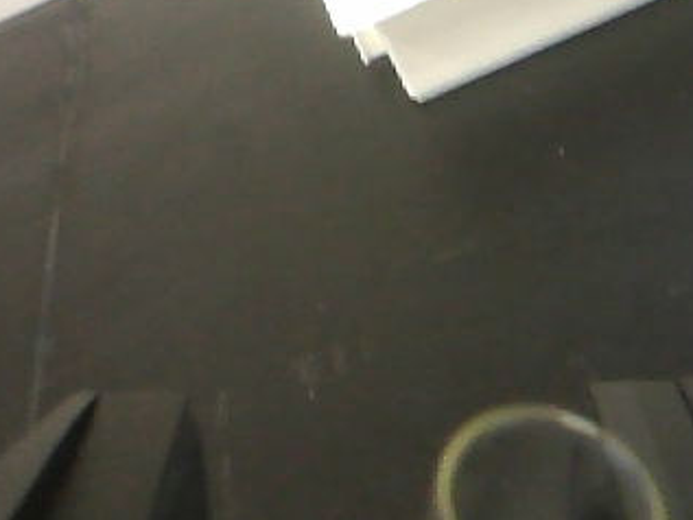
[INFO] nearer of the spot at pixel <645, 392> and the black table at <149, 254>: spot at pixel <645, 392>
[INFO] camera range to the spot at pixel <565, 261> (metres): 0.320
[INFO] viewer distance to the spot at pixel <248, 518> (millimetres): 303
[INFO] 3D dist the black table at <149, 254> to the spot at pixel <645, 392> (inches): 12.7
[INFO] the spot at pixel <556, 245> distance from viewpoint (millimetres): 326
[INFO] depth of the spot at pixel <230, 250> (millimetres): 392
